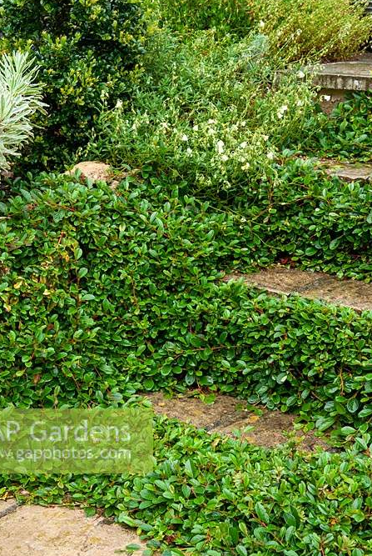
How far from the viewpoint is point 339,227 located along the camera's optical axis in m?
4.10

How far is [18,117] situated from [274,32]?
239 cm

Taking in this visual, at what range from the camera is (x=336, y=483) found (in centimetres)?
279

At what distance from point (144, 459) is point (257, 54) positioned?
3232 mm

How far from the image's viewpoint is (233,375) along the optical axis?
12.3ft

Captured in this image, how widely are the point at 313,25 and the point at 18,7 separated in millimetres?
2237

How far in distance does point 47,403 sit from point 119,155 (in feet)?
5.30

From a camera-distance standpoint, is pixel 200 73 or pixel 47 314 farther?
pixel 200 73

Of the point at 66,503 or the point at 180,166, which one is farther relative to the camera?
the point at 180,166

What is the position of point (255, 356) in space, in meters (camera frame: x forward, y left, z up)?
(3.75, -0.32, -0.36)

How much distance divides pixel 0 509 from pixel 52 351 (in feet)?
2.33

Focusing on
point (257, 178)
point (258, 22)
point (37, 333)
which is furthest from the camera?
point (258, 22)

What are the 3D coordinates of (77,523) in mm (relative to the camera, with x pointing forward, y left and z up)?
(2930, 386, -875)

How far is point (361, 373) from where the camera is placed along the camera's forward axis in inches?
134

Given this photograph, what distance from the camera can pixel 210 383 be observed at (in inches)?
149

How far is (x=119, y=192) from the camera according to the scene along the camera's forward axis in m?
4.22

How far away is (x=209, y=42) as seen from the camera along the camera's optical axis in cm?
558

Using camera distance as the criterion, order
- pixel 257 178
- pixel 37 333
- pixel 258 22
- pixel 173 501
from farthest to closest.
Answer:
pixel 258 22 → pixel 257 178 → pixel 37 333 → pixel 173 501

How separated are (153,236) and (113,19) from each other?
1.50m

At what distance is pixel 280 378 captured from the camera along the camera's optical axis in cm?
358

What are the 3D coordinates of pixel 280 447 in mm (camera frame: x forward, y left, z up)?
(3088, -355, -633)

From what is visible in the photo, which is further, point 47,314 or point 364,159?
point 364,159

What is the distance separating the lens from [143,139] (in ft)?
15.1
